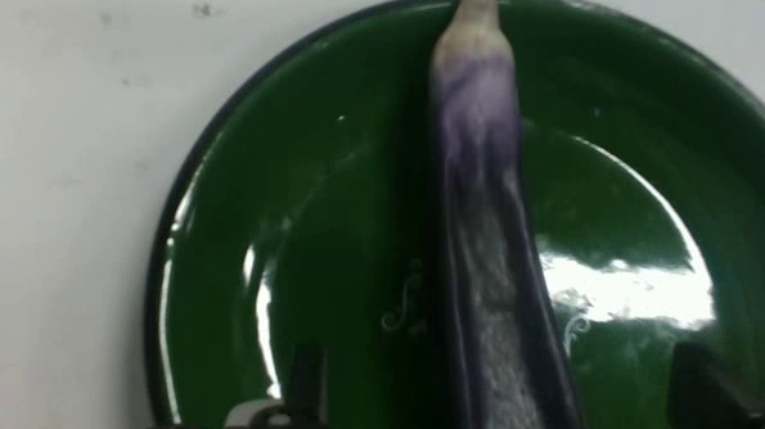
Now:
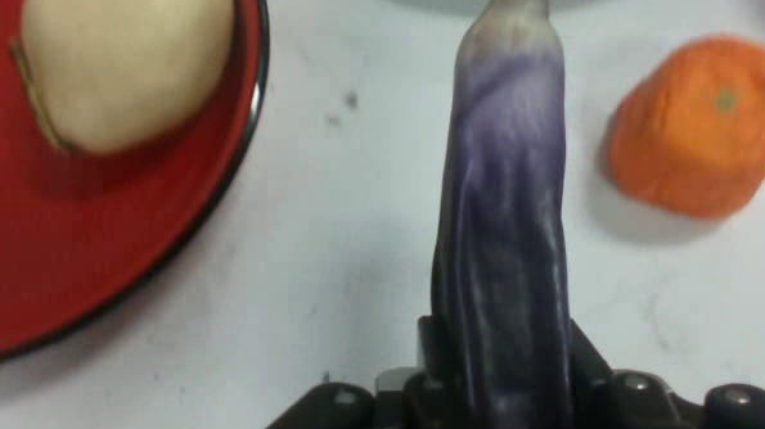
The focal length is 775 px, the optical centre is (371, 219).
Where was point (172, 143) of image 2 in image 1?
out of view
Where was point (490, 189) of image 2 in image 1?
moved
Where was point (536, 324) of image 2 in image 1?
moved
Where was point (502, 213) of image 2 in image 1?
moved
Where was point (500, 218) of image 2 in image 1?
moved
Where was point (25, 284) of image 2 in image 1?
out of view
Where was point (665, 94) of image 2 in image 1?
out of view
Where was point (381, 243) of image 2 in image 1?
out of view
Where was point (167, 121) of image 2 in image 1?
out of view
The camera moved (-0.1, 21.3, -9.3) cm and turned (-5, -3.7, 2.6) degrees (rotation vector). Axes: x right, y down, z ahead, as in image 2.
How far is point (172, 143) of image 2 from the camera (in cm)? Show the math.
Same point in image 1: out of view, so can't triangulate
Depth by eye ≈ 30.7 cm
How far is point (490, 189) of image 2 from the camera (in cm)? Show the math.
Same point in image 1: it moved, so can't triangulate
Depth by eye ≈ 15.6 cm
